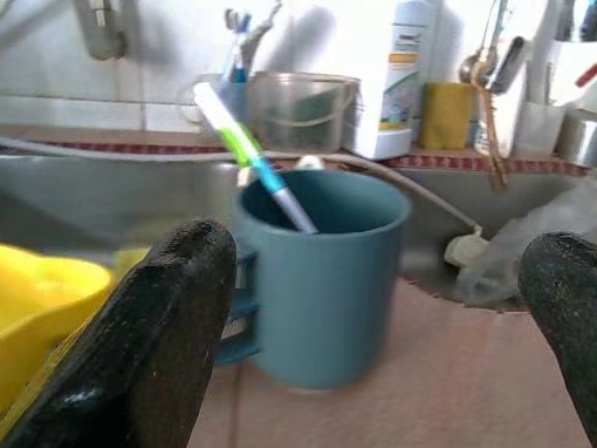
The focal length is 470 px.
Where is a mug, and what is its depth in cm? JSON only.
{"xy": [314, 273], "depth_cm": 20.0}
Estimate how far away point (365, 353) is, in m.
0.23
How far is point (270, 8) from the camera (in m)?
0.52
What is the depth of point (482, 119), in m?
0.67
